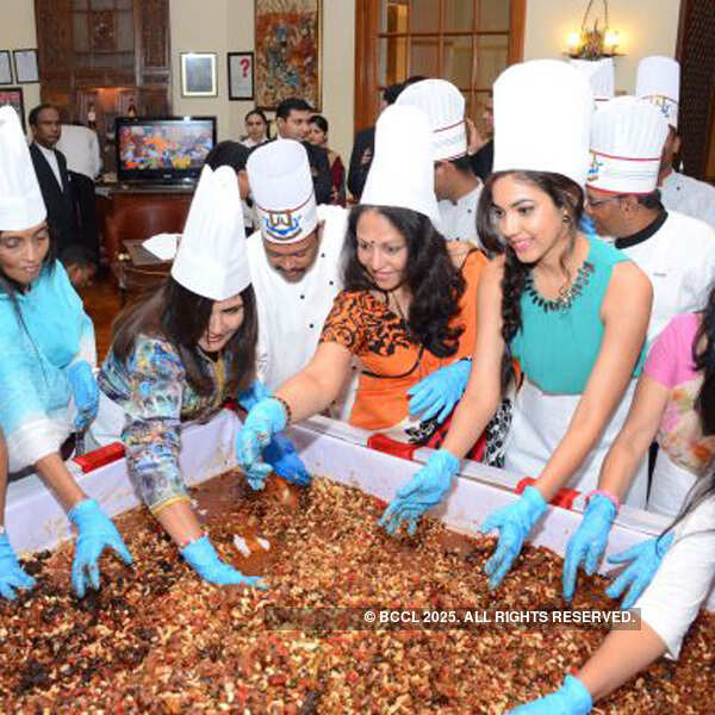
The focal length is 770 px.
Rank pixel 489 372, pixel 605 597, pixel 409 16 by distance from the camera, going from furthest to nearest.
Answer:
pixel 409 16
pixel 489 372
pixel 605 597

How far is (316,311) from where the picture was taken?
6.98 feet

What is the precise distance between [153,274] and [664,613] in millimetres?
2704

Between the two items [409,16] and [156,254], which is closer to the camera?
[156,254]

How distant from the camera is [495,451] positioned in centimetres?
172

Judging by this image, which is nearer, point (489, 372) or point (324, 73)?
point (489, 372)

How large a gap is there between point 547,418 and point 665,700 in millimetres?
638

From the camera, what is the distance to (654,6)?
16.3ft

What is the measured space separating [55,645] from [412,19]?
587 centimetres

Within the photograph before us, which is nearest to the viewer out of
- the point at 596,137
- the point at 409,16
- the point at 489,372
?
the point at 489,372

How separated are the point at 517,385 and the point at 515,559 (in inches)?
18.1

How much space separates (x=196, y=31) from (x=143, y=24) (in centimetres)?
49

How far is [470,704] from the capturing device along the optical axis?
1060 mm

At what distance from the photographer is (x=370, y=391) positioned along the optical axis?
5.60ft

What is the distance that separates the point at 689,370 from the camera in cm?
133

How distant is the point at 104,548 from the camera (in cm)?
135

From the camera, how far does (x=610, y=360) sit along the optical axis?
134 cm

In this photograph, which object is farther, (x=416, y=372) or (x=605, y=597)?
(x=416, y=372)

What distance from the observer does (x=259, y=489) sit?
1.54m

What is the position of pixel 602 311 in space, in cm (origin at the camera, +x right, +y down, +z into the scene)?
(44, -8, 139)

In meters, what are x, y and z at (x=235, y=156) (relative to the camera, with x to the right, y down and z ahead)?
(-0.47, -0.77, 2.92)

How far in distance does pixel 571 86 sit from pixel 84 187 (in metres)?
5.53

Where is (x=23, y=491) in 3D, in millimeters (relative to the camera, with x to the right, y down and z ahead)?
(-603, 242, 1380)
